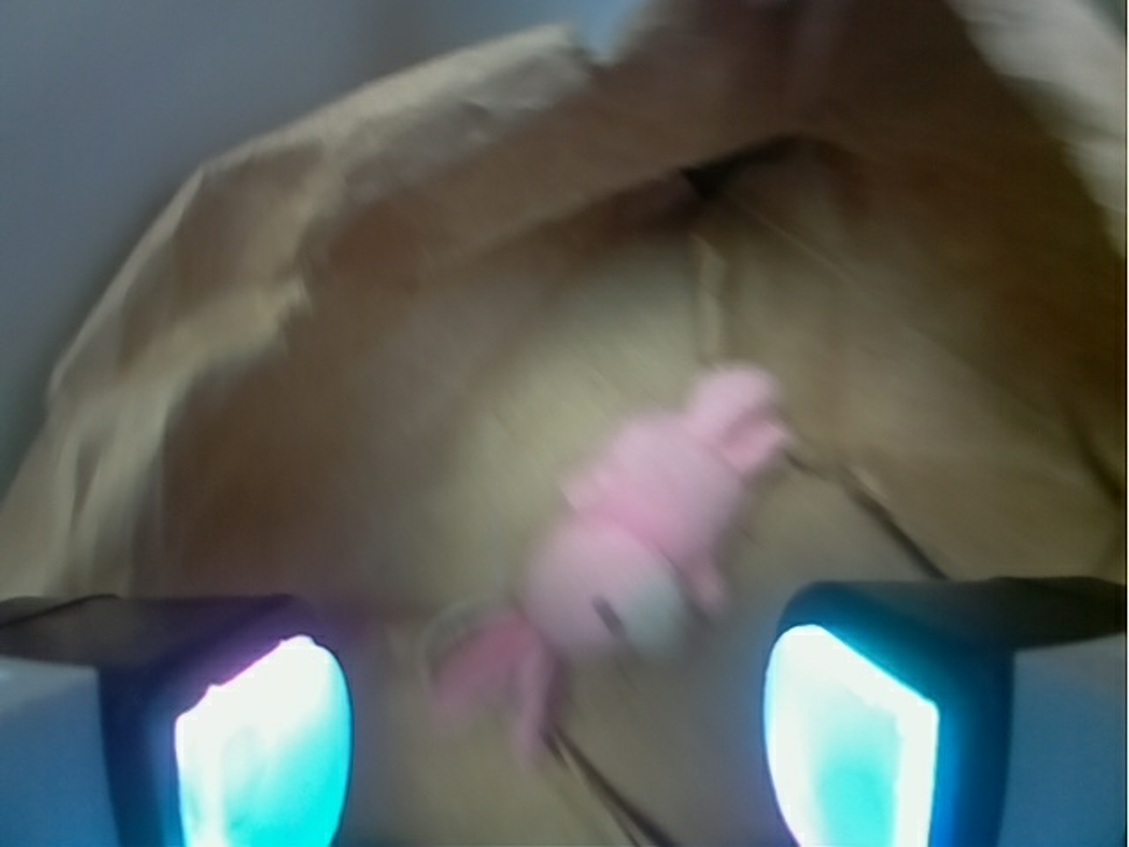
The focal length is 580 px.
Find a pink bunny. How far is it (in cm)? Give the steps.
Position in the image: (621, 569)
Edge pixels: (513, 735), (763, 372)
Span in pixels = √((763 - 513)² + (735 - 372)²) = 441 px
True span ≈ 10.6 cm
Depth = focal length · true span / span in pixels = 580 · 10.6 / 441 = 13.9 cm
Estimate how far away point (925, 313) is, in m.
0.16
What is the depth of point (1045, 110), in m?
0.07
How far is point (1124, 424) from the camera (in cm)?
13.2
